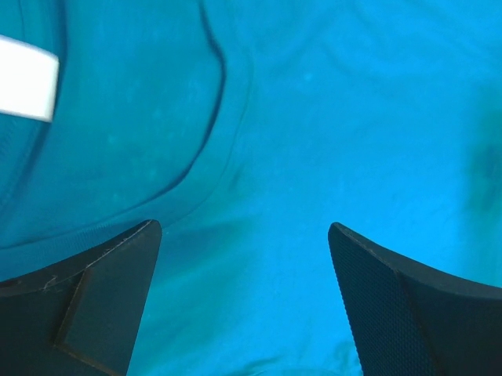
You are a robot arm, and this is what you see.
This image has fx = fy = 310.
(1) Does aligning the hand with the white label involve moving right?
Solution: No
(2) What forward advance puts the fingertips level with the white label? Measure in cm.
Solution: 2.8 centimeters
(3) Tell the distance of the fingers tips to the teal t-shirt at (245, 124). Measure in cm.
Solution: 6.3 centimeters
